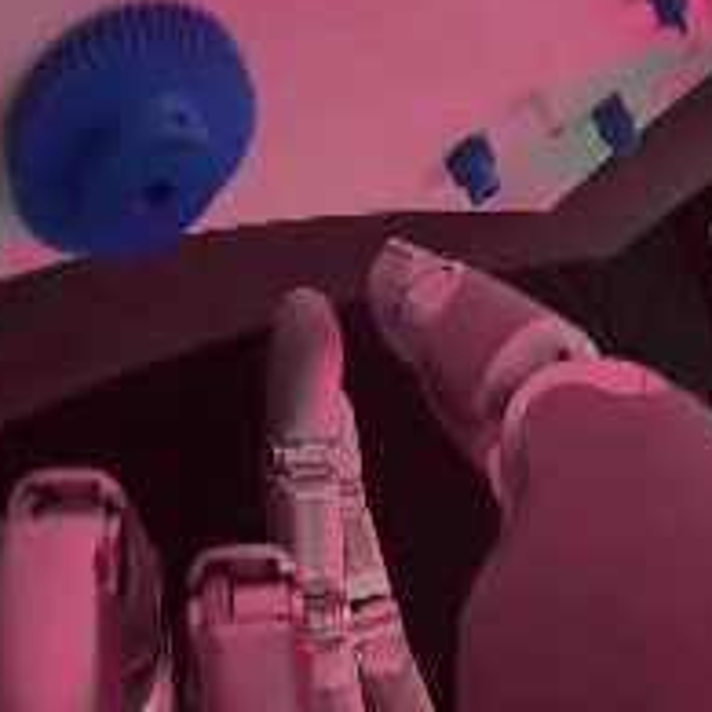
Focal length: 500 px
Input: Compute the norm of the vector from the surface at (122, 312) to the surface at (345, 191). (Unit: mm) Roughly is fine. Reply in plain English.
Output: Straight-line distance, the surface at (122, 312) to the surface at (345, 191): 99 millimetres.
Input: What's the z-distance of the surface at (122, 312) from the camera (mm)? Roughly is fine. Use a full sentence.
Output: The surface at (122, 312) lies at roughly 198 millimetres from the camera.
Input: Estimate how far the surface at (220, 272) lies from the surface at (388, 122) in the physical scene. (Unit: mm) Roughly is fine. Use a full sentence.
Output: A straight line from the surface at (388, 122) to the surface at (220, 272) would be 91 millimetres long.
